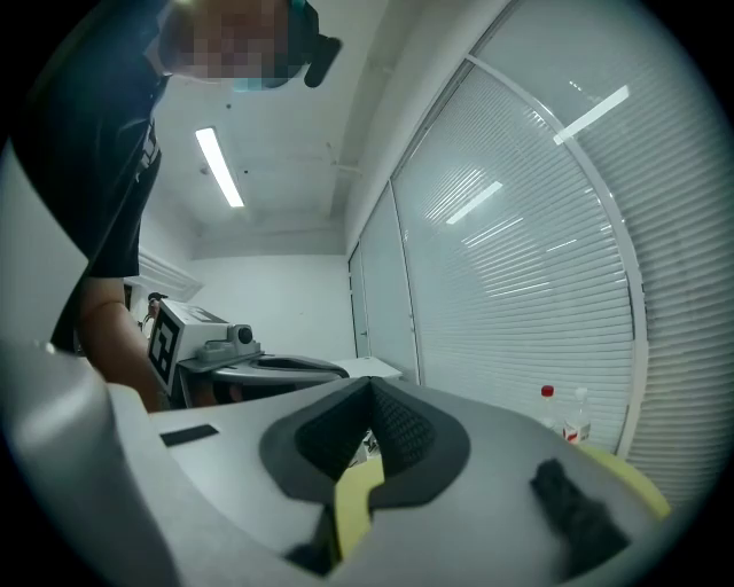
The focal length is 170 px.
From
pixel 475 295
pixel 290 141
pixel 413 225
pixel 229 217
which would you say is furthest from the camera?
pixel 229 217

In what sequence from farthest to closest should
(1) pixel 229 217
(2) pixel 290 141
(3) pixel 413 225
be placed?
(1) pixel 229 217 > (2) pixel 290 141 > (3) pixel 413 225

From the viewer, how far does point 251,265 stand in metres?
2.90

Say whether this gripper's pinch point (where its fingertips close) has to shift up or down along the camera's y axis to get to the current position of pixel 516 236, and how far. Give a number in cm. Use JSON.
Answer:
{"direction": "up", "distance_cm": 26.0}

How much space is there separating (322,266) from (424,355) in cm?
265.6

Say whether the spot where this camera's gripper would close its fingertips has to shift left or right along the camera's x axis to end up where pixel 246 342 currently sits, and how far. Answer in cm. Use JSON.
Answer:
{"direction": "left", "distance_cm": 11.9}

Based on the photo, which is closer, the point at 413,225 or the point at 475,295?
the point at 475,295

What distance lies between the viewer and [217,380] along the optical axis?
0.310ft

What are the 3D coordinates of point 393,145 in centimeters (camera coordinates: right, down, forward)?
(22.9, -133.4, 128.8)

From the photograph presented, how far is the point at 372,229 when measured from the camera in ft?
6.49

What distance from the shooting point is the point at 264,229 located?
306.7 centimetres

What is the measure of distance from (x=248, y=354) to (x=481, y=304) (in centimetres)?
82.9

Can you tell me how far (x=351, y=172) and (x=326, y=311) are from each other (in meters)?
2.44

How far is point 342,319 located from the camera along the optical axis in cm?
313.9

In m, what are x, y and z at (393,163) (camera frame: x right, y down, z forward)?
(0.224, -1.145, 1.329)

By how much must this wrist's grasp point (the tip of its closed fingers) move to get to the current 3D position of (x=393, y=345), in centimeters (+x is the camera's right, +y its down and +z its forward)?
(23.4, 43.4, 140.4)

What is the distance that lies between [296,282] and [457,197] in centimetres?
292.2

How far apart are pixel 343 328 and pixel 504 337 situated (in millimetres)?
2767

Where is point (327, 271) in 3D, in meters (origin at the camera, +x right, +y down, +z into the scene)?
(-0.792, -0.394, 3.249)

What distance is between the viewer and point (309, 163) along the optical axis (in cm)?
213.7

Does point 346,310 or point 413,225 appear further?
point 346,310

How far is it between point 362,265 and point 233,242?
273.6cm

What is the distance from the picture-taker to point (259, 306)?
2.81m

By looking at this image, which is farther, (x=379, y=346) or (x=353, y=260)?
(x=353, y=260)

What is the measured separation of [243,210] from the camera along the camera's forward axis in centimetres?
271.5

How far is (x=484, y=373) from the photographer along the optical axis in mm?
659

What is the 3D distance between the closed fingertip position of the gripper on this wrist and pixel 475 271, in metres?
0.80
